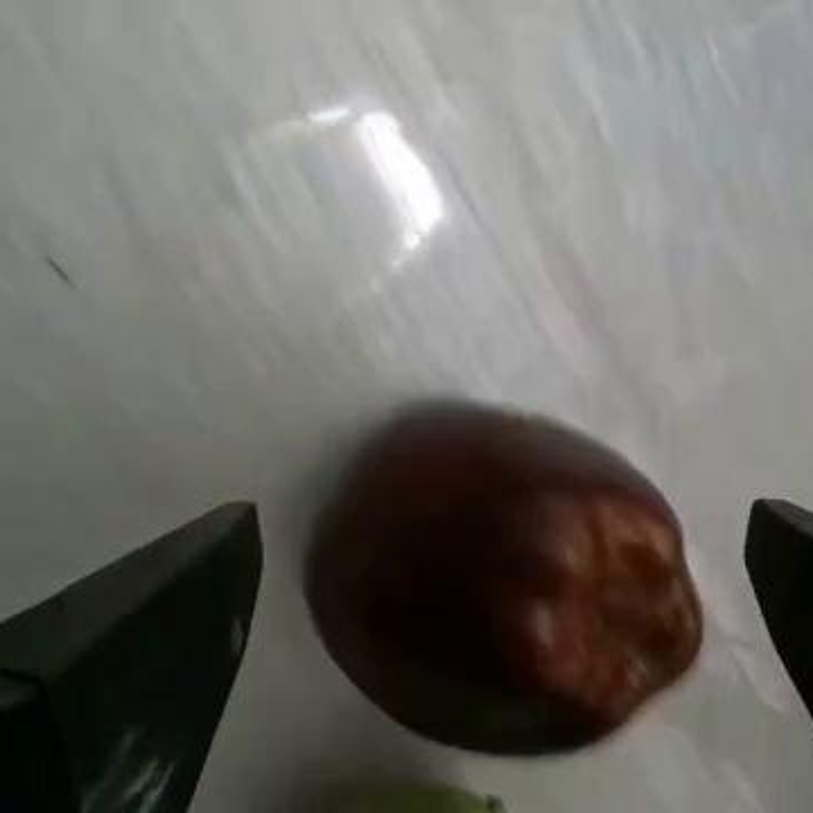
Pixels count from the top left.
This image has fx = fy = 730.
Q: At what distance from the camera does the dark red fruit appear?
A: 13.2 cm
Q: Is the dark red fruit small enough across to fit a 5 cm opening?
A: no
